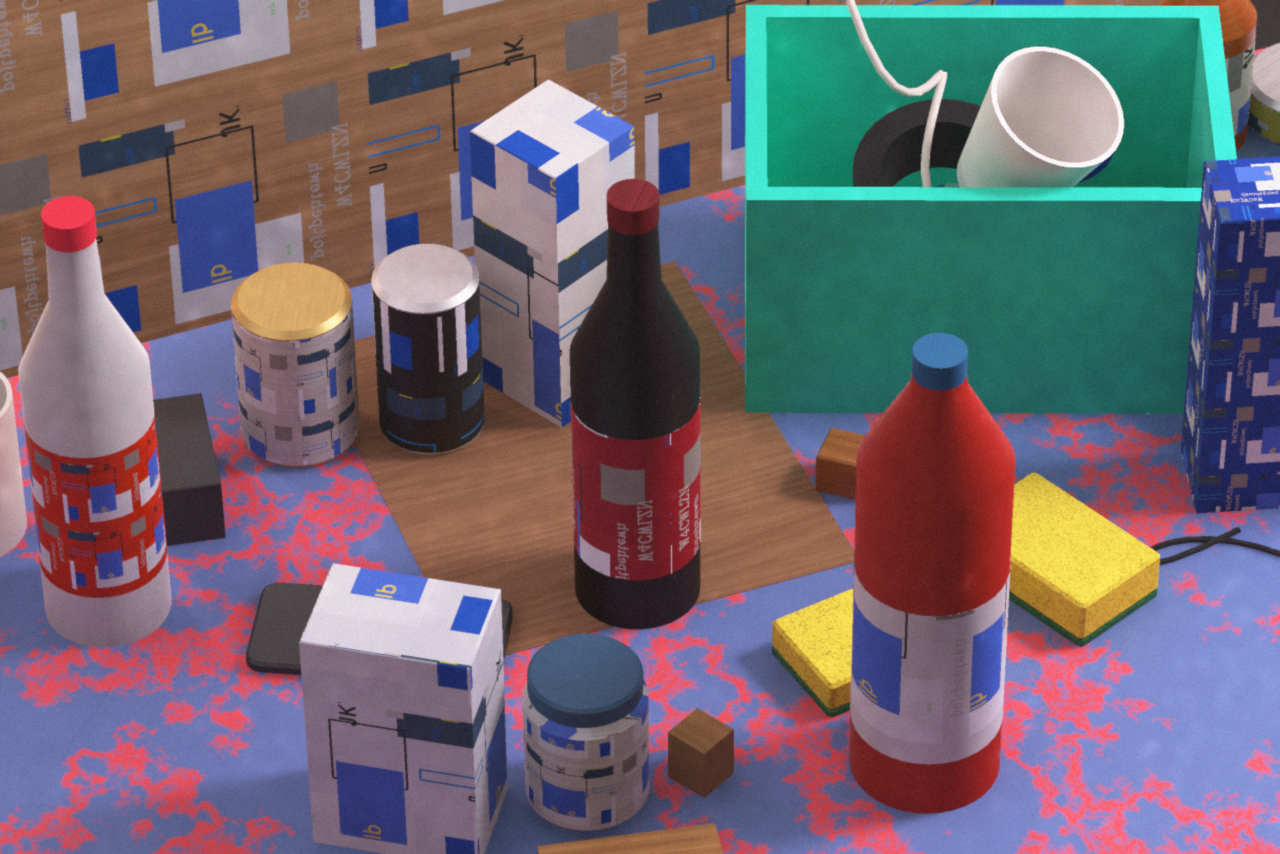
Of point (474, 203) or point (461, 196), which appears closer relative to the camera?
point (474, 203)

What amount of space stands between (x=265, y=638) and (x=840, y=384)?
40.9 centimetres

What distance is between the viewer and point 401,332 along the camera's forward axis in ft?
10.289

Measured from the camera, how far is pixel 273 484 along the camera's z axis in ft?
10.442

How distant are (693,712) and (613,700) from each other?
0.094 metres

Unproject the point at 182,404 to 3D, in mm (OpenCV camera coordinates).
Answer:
(-282, -14, 3172)

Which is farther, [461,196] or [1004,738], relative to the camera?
[461,196]

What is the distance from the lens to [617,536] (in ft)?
9.949

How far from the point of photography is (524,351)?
320.5 cm

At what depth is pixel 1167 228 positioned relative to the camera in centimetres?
312.9

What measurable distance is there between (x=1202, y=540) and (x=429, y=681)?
1.801 ft

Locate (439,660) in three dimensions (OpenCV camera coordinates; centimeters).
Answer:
(-11.0, 12.9, 283.1)

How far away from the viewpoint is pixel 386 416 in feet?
10.480

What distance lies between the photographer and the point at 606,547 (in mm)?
3042

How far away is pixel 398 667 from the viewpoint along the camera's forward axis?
2838mm

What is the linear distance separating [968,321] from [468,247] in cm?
72.0
